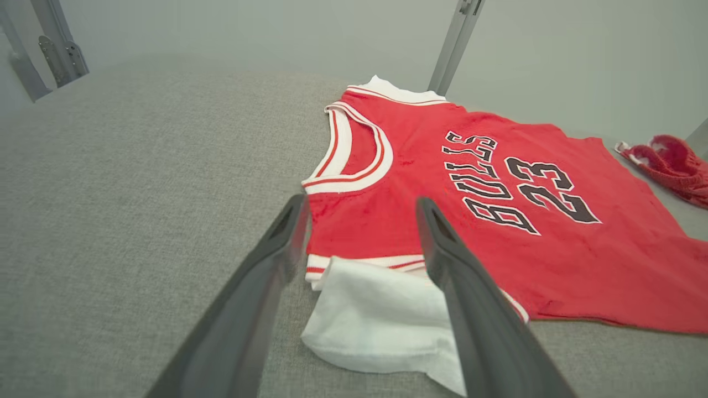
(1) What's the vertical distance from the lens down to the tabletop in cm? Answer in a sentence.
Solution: The camera is at 17.5 centimetres.
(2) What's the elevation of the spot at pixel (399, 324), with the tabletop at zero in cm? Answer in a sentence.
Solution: It's 1.7 centimetres up.
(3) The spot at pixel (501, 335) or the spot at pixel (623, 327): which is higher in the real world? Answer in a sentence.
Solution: It's the spot at pixel (501, 335).
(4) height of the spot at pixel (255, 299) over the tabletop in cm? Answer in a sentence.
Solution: Its height is 10.4 centimetres.
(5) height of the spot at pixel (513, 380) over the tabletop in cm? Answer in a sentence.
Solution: Its height is 11.9 centimetres.
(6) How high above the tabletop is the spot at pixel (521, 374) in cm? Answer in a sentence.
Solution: It's 12.0 centimetres up.
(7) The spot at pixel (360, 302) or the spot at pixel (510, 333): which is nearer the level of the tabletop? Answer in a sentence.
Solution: The spot at pixel (360, 302) is lower.
